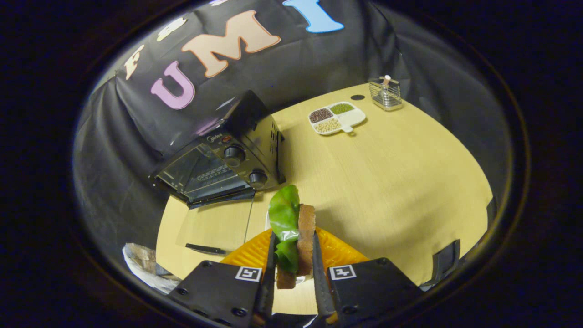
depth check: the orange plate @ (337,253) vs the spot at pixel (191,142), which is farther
The spot at pixel (191,142) is the farther one.

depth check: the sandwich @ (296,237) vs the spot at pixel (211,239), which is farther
The spot at pixel (211,239) is the farther one.

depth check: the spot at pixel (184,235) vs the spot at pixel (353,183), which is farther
The spot at pixel (184,235) is the farther one.

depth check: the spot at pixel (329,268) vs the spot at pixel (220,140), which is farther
The spot at pixel (220,140) is the farther one.

